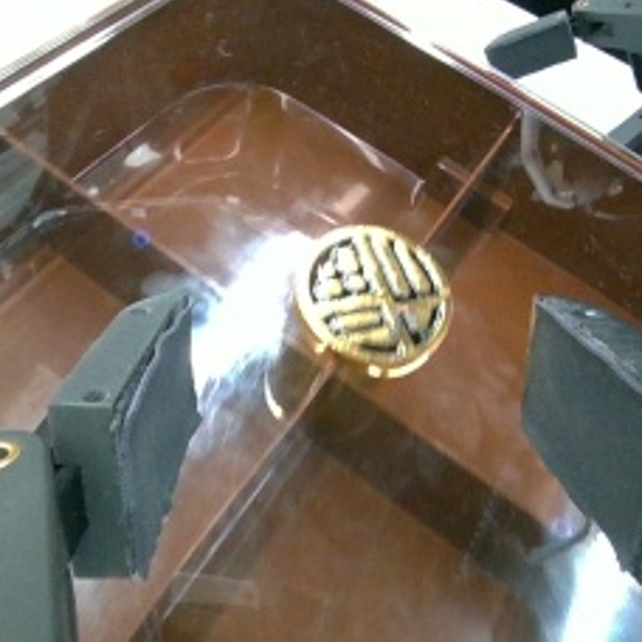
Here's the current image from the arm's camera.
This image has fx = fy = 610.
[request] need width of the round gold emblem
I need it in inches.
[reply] In reality, the round gold emblem is 1.3 inches wide.
